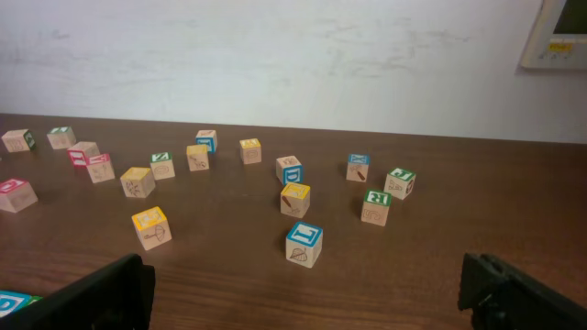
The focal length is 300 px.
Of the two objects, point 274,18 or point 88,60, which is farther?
point 88,60

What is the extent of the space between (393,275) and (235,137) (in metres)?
0.40

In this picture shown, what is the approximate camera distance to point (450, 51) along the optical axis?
545mm

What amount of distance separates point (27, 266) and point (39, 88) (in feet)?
1.76

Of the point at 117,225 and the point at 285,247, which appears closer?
the point at 285,247

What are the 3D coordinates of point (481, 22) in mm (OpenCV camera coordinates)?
(333, -248, 516)

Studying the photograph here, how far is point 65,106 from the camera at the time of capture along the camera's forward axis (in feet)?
2.23

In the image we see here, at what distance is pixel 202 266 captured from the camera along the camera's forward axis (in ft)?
1.02

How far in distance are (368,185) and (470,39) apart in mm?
338

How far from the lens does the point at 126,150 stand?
543mm

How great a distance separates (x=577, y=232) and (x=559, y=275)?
104 mm

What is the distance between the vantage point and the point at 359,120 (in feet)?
2.07

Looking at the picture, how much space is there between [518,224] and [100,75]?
0.79 meters

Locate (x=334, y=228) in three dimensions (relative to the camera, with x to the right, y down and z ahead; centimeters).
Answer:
(5.3, 8.0, 36.6)

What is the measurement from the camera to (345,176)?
1.561 ft

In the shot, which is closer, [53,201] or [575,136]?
[53,201]

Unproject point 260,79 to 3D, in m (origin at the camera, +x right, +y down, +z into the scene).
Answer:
(-0.063, -0.172, 0.606)

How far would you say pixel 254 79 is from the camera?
607mm

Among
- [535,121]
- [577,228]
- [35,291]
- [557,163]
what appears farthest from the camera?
[535,121]

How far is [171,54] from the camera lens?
1.959 ft

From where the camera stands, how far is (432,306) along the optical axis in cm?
27.2

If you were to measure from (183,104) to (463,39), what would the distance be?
567 millimetres

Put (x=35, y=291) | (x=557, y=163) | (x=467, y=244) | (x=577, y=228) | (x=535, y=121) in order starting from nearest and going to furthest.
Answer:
(x=35, y=291), (x=467, y=244), (x=577, y=228), (x=557, y=163), (x=535, y=121)
